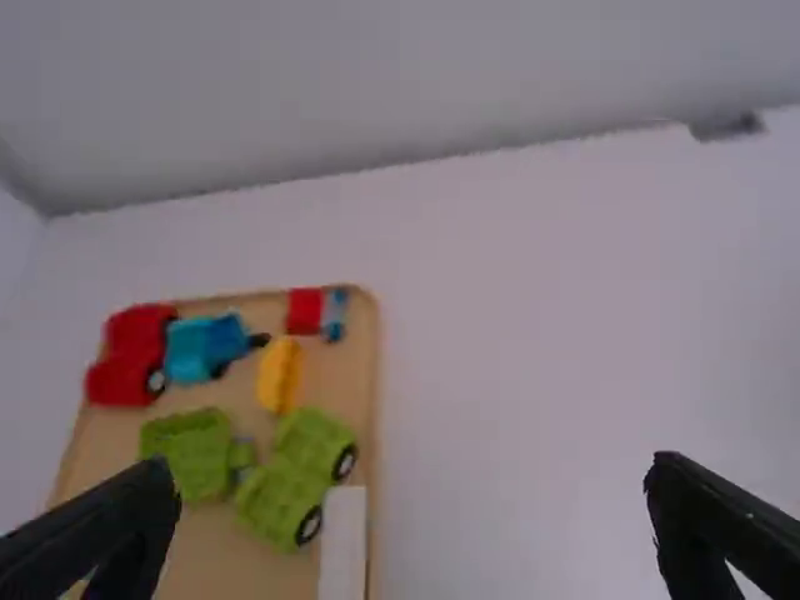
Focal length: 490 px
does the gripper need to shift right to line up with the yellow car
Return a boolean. False
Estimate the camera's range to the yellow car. I'd estimate 390 mm.
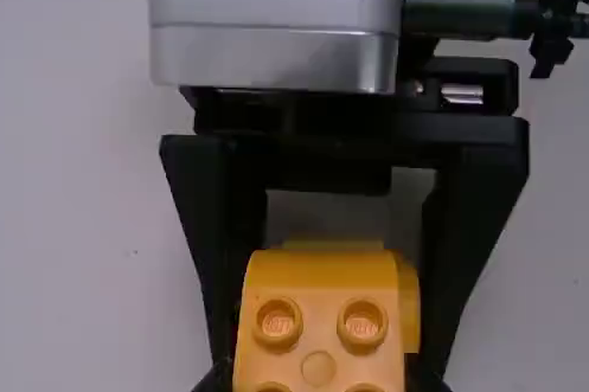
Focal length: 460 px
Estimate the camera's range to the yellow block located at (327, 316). I'd estimate 94 mm.
